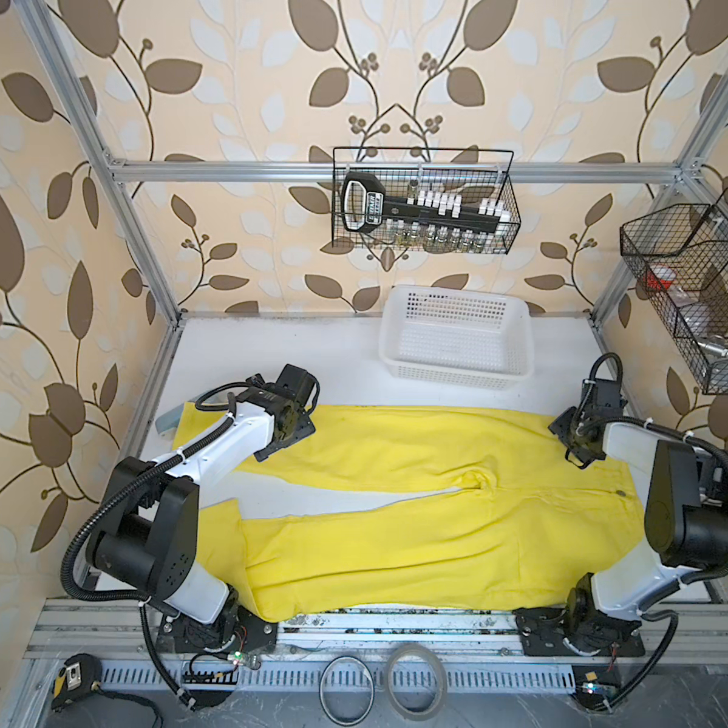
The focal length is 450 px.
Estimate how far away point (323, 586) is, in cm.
78.9
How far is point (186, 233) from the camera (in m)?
1.066
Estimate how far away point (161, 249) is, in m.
1.105
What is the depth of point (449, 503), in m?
0.893
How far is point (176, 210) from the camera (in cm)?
102.1
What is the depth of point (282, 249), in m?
1.105
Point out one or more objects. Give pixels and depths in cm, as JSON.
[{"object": "white plastic basket", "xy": [443, 336], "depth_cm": 118.2}]
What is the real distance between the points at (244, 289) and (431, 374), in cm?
54.9
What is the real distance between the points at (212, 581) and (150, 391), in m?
0.644
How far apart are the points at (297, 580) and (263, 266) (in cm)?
73.3
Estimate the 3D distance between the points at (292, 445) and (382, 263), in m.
0.541
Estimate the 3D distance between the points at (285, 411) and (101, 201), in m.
0.672
